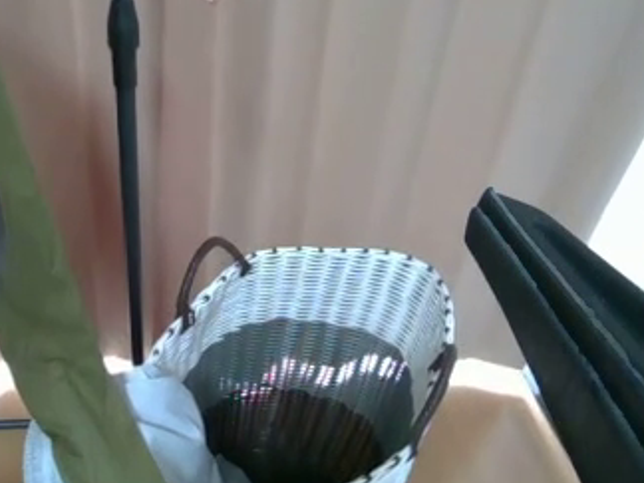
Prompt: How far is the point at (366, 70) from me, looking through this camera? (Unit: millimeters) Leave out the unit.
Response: 964

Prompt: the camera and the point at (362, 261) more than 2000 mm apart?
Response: No.

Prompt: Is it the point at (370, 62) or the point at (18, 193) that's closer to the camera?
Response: point at (18, 193)

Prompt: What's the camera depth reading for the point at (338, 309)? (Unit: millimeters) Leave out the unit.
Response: 1024

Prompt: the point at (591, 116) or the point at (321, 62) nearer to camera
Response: point at (321, 62)

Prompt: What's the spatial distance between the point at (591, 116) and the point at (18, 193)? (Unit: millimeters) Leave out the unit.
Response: 872

